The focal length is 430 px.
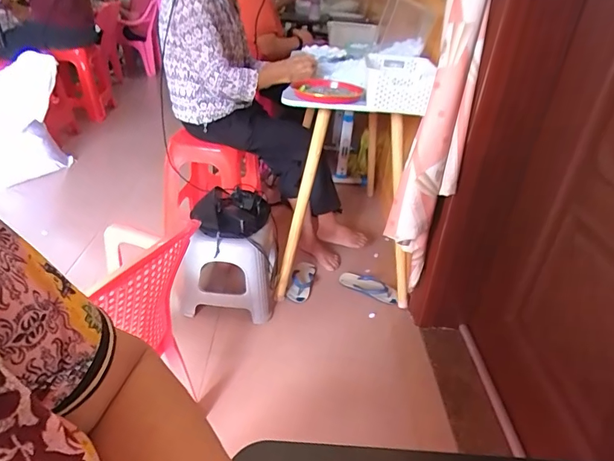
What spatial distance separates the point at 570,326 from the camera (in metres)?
1.06

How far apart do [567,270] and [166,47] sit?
1.37 metres

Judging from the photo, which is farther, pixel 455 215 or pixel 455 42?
pixel 455 215

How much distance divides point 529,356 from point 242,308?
92.3 centimetres

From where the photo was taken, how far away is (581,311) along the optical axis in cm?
100.4

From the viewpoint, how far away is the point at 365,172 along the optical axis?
266.0 centimetres

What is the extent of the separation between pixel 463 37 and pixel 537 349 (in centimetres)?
87.9

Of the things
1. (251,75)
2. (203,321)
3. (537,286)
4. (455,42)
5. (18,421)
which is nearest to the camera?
(18,421)

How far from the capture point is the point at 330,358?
57.46 inches

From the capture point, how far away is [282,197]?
219.3cm

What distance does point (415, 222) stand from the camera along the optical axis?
1276 mm

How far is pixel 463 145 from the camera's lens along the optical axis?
3.694 feet

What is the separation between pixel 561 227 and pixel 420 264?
44.4cm

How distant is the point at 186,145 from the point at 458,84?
3.304ft

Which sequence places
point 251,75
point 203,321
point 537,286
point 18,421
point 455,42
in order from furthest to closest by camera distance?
point 203,321, point 251,75, point 537,286, point 455,42, point 18,421

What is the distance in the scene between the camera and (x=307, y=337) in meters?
1.52

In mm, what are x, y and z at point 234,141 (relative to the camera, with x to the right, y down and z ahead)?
(-272, -336, 1610)

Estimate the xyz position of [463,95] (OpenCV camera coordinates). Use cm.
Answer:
(38.1, -33.0, 103.8)

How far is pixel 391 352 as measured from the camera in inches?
56.14

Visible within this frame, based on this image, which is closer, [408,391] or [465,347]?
[408,391]

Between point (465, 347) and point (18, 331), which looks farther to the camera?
point (465, 347)

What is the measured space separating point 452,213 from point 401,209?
0.488 ft

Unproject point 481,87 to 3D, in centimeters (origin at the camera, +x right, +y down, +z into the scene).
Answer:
(41.2, -33.8, 101.1)
